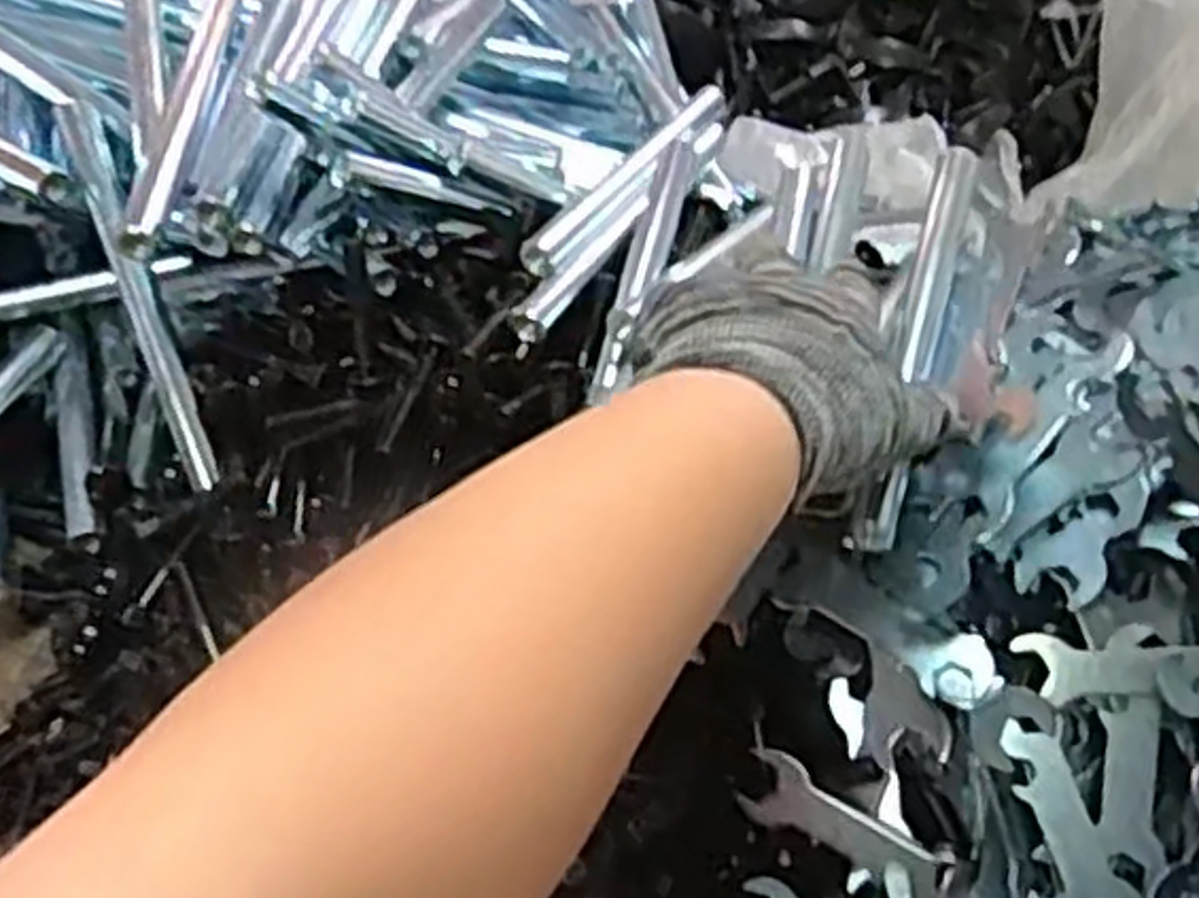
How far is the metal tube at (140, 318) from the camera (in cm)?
52.5
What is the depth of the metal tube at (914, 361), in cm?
46.6
